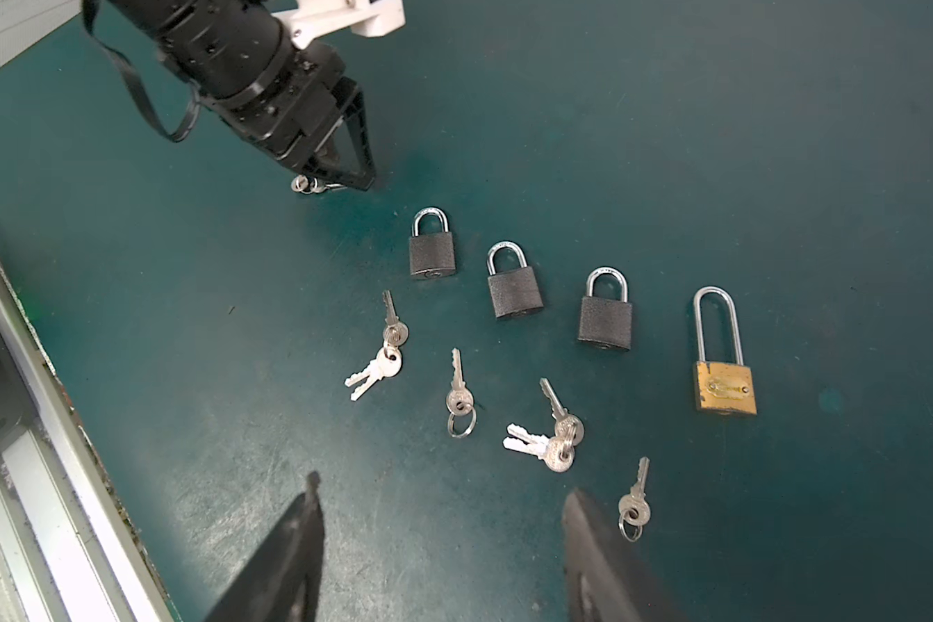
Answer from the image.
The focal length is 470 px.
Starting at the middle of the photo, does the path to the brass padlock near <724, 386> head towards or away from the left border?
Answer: away from
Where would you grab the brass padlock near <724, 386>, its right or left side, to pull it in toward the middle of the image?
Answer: left
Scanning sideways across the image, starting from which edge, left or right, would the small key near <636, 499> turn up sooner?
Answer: right
